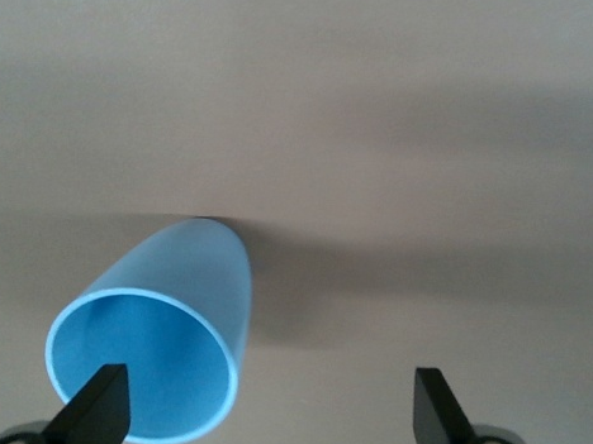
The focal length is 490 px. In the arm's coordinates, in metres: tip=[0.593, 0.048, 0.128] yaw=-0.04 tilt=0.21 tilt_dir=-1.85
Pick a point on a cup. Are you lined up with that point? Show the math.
Cup: at (161, 330)
Spot straight below the gripper: (299, 232)
Gap right in the image ≈ -0.074 m
Gap up in the image ≈ -0.043 m
Image right, in the arm's axes = (cos(yaw), sin(yaw)) = (cos(-0.04), sin(-0.04)) = (0.999, -0.040)
Image up, in the arm's axes = (-sin(yaw), cos(yaw)) = (0.040, 0.999)
Move = gap right × image right + gap up × image up = -0.074 × (0.999, -0.040) + (-0.043) × (0.040, 0.999) = (-0.076, -0.040) m
New position = tip + move = (0.593, 0.048) + (-0.076, -0.040) = (0.517, 0.008) m
Distance to move = √((-0.076)² + (-0.040)²) = 0.086 m
Lined up (within 0.02 m)? 0.086 ≥ 0.02, so no
